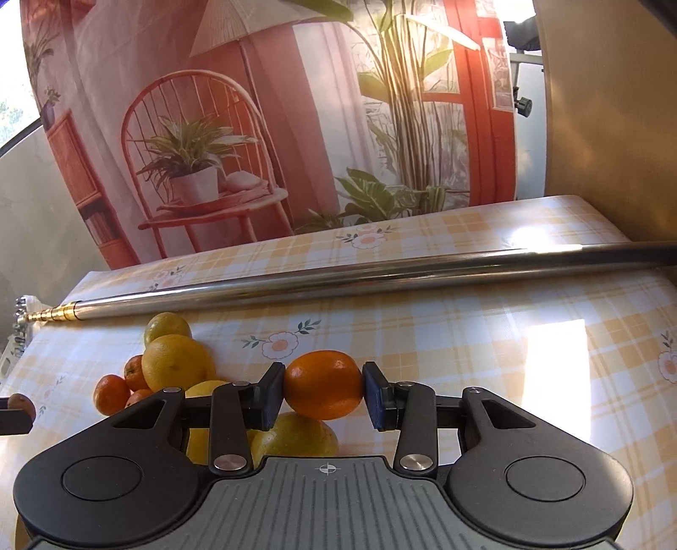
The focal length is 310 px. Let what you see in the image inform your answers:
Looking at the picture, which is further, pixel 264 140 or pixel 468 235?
pixel 264 140

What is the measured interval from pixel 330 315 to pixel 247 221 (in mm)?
538

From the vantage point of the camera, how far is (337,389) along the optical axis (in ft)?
0.41

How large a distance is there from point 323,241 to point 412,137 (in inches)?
13.15

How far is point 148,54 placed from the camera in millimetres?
465

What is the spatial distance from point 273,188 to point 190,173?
0.21 m

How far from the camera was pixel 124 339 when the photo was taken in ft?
1.03

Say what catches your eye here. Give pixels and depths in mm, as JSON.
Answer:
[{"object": "orange mandarin", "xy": [323, 389], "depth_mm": 124}, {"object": "yellow lemons", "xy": [295, 438], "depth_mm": 140}]

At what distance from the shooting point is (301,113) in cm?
54.9

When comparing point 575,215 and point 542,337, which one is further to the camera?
point 575,215

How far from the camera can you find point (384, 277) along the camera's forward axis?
257mm

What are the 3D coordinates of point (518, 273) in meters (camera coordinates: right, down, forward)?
(0.163, -0.018, 0.229)

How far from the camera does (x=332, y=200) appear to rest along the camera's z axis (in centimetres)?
67.3

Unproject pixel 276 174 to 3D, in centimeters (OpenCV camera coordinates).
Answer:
(-10.5, -26.4, 65.0)

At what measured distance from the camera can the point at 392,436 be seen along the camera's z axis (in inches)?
6.77

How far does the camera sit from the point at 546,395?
0.16m

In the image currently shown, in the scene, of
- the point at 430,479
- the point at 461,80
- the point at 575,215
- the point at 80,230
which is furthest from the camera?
the point at 80,230

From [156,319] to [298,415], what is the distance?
184mm
